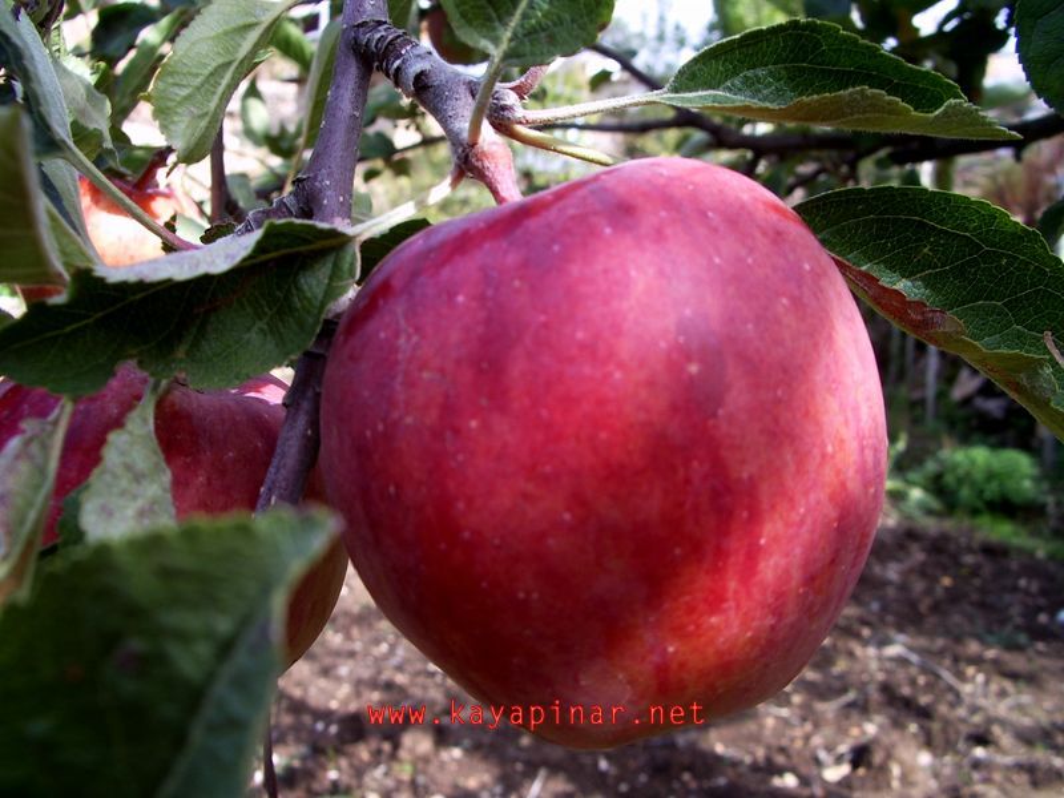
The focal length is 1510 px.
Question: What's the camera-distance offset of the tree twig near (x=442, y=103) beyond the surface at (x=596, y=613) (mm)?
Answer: Approximately 29mm.

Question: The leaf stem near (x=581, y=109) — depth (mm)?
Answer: Approximately 231mm.

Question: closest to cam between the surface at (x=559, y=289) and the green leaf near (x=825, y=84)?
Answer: The surface at (x=559, y=289).

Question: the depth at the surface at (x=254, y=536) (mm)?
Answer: Approximately 138mm.

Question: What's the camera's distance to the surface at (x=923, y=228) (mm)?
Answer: Approximately 240mm.

